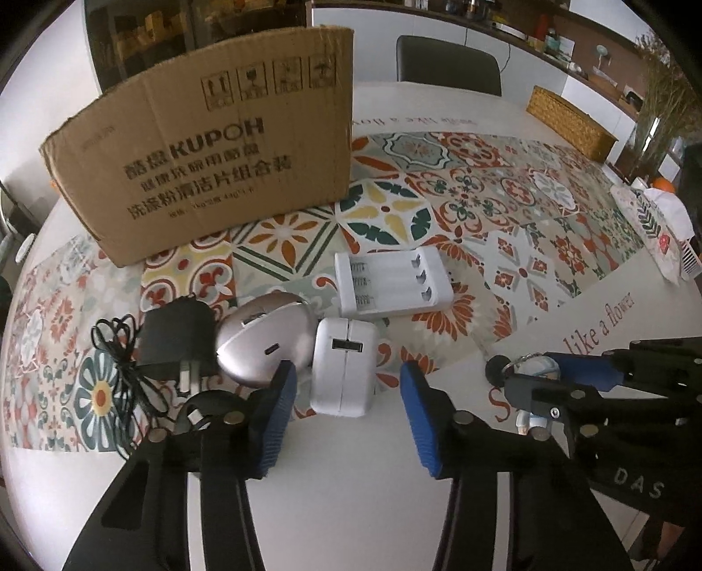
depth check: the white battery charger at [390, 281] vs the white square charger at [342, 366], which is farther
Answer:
The white battery charger, it's more distant.
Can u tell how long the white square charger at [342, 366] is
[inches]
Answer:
I make the white square charger at [342, 366] about 1.7 inches.
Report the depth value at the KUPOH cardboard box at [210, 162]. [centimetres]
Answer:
Estimated at 14.8 centimetres.
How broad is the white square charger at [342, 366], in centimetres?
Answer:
2.8 centimetres, roughly.
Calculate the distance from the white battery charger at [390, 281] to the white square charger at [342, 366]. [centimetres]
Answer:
Approximately 8.1 centimetres.
